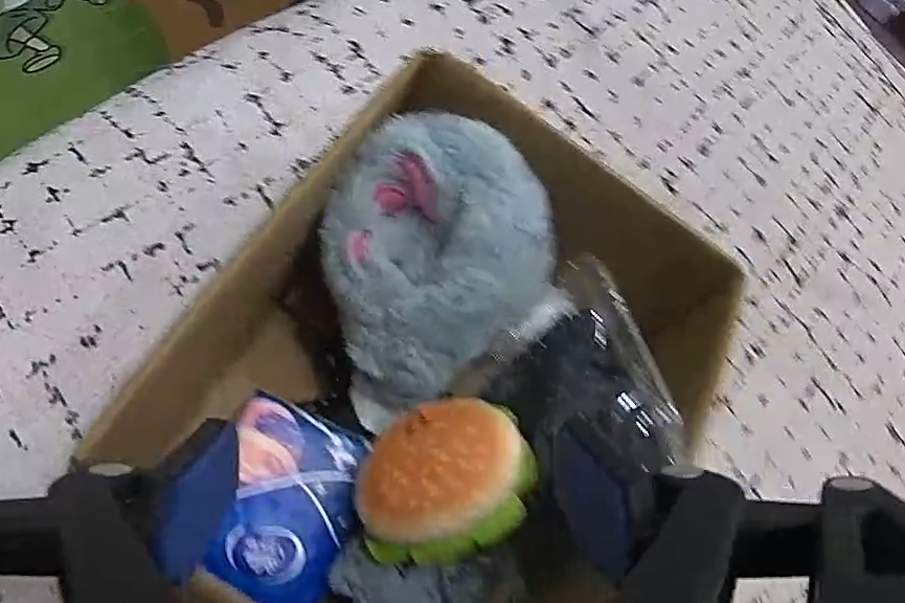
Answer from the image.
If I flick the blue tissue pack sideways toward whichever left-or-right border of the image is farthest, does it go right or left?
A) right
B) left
A

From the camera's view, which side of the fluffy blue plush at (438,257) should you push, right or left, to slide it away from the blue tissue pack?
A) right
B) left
B

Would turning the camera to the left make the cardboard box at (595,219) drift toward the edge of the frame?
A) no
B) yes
B

